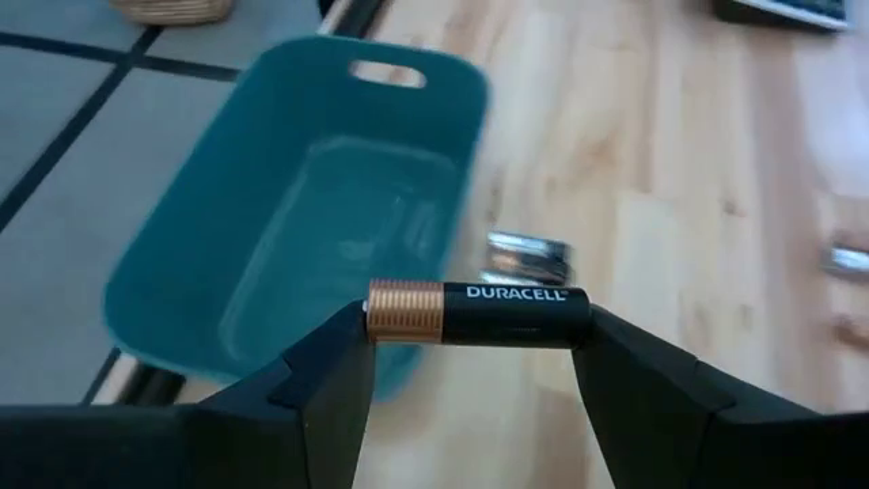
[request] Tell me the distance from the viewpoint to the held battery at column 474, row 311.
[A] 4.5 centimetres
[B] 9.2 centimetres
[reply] B
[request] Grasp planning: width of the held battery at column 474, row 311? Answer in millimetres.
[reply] 13 millimetres.
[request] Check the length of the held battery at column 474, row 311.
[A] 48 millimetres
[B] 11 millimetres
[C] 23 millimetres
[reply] A
